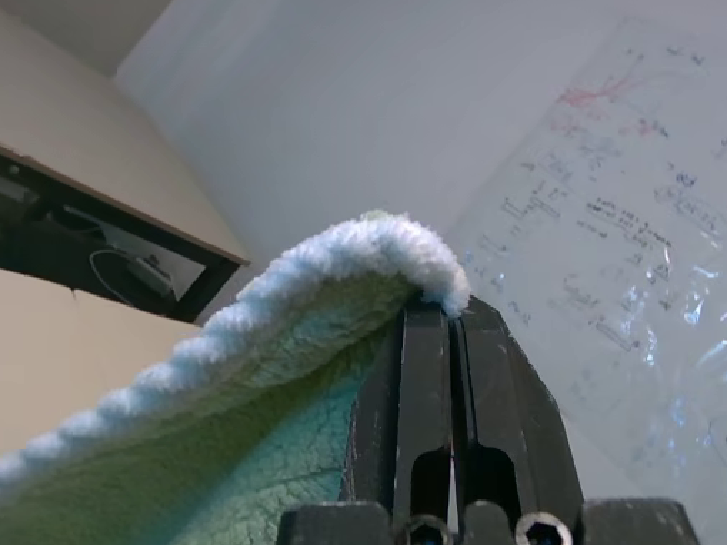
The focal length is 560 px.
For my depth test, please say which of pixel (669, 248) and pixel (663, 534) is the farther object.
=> I think pixel (669, 248).
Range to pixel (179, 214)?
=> It's 4.5 ft away.
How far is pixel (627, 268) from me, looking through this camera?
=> Pixel (627, 268) sits about 4.4 ft away.
